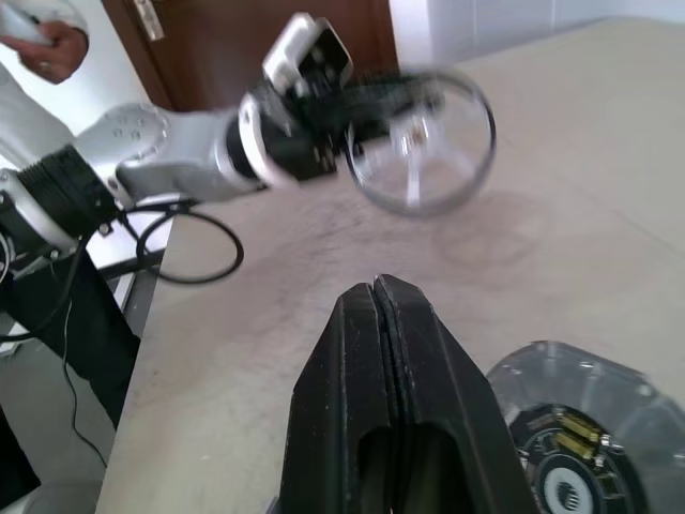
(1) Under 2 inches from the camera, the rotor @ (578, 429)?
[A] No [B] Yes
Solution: [A]
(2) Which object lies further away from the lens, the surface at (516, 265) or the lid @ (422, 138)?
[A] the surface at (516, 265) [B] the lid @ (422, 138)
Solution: [A]
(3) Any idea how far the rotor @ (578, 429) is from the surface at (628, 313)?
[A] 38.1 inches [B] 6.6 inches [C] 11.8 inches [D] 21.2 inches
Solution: [B]
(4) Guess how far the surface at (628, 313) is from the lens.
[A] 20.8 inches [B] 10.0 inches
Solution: [B]
